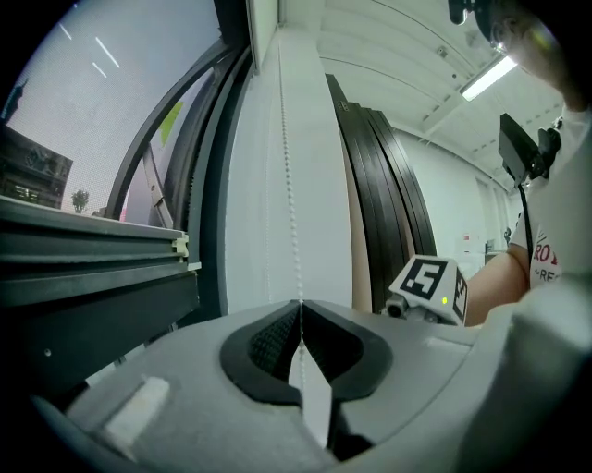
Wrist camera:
Question: Tell me the distance from the camera to the surface at <192, 173>. [centimetres] Just the number.
Answer: 18.5

Question: Give me the range from the camera to the surface at <309, 191>. [centimetres] Just the number.
Answer: 26.3

Question: If I'm looking through this camera, how far away is the surface at <249, 144> (centimetres)? Just the number.
Answer: 26.7

Question: The surface at <226, 309> and the surface at <355, 175>: how much farther off is the second one (centimetres)? Just the number.
Answer: 9.9

